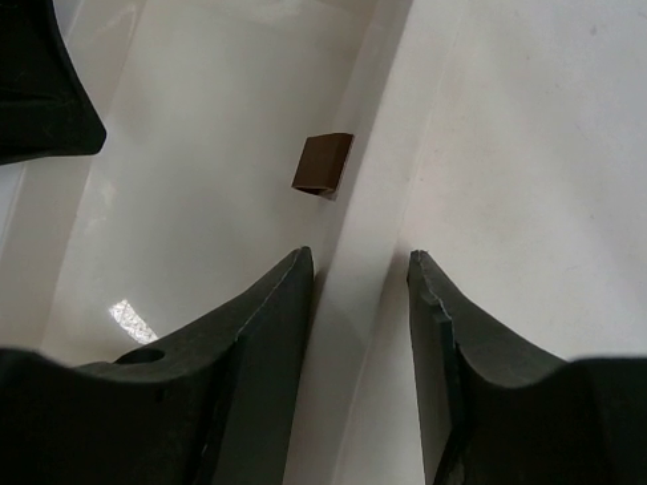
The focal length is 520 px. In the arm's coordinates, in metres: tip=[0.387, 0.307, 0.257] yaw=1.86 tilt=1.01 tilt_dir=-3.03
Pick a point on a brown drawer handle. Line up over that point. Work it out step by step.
Brown drawer handle: pixel (323, 162)
Going straight down, the gripper lands at: (360, 262)
Offset right in the image ≈ -0.006 m
Offset up in the image ≈ 0.034 m
Image right, in the arm's axes = (cos(yaw), sin(yaw)) = (cos(1.86), sin(1.86)) = (-0.285, 0.958)
Image up, in the arm's axes = (-sin(yaw), cos(yaw)) = (-0.958, -0.285)
Move = offset right · image right + offset up · image up = -0.006 · (-0.285, 0.958) + 0.034 · (-0.958, -0.285) = (-0.031, -0.015) m
New position = tip + move = (0.387, 0.307) + (-0.031, -0.015) = (0.356, 0.292) m
Distance to move = √((-0.031)² + (-0.015)²) = 0.034 m
Lined up to begin with (within 0.02 m)? 0.034 ≥ 0.02, so no
